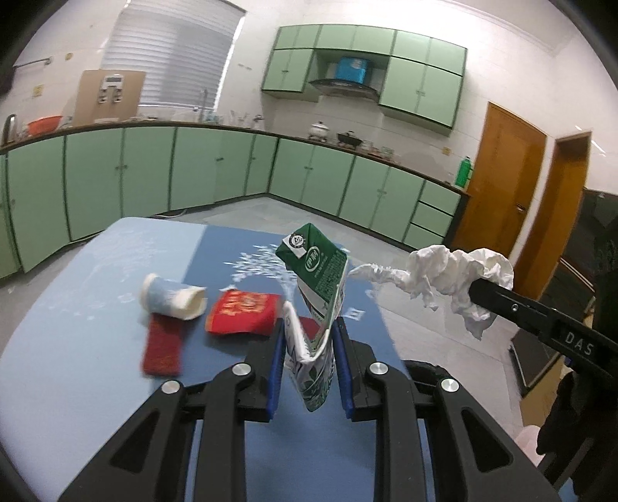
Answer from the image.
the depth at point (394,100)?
~184.1 cm
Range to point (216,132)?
~167.5 cm
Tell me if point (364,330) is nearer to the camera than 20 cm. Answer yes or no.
no
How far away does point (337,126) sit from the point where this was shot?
~258.5 cm
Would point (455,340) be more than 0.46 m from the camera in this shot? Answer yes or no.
yes
